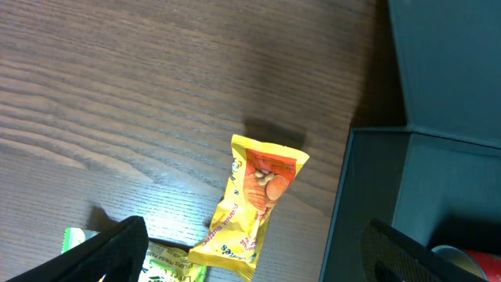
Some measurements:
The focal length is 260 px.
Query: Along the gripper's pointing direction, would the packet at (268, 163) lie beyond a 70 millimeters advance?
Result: Yes.
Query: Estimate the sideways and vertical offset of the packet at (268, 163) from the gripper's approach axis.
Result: Right 13 millimeters, down 31 millimeters.
